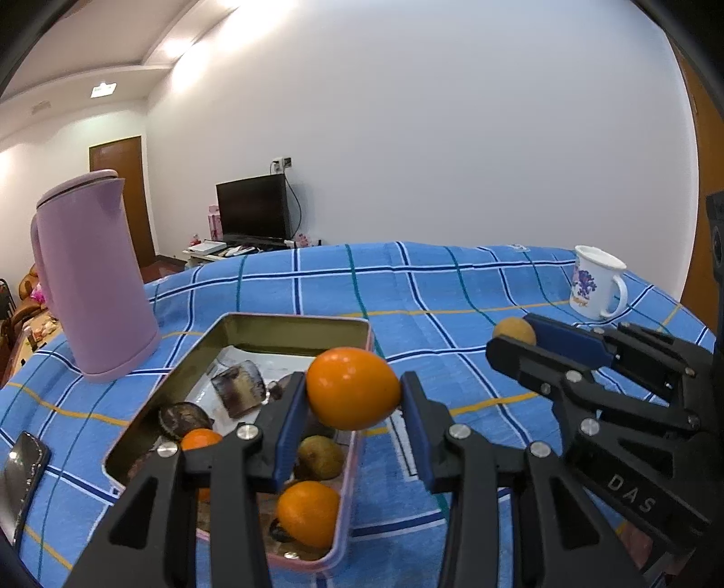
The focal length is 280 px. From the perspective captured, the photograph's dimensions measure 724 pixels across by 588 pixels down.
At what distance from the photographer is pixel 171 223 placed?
109.76 inches

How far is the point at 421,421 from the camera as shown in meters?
0.084

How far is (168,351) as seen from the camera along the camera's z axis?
0.896 ft

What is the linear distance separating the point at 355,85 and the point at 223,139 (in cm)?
130.6

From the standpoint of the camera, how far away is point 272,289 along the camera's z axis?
0.346 metres

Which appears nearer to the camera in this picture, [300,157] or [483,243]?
[483,243]

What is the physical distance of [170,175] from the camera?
96.62 inches

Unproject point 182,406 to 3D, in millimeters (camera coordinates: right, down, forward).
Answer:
(-126, 71, 165)

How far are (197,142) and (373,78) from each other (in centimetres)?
189.6

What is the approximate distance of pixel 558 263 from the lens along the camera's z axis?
1.334ft

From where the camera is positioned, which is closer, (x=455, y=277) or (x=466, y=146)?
(x=455, y=277)

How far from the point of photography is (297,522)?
104mm

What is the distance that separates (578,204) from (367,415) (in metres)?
1.373

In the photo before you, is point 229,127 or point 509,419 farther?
point 229,127

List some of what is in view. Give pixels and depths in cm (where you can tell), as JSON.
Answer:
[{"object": "cloth", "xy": [453, 290], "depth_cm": 37.4}, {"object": "orange fruit", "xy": [353, 388], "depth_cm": 9.9}, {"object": "white printed mug", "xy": [595, 283]}, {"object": "purple lidded jug", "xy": [93, 281]}, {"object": "brownish-green fruit", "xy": [320, 457], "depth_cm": 14.5}, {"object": "dark phone", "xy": [21, 475]}]

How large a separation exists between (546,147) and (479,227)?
54.4cm

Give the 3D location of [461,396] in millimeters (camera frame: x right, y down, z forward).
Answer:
(89, 73, 211)

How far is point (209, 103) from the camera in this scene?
1736mm
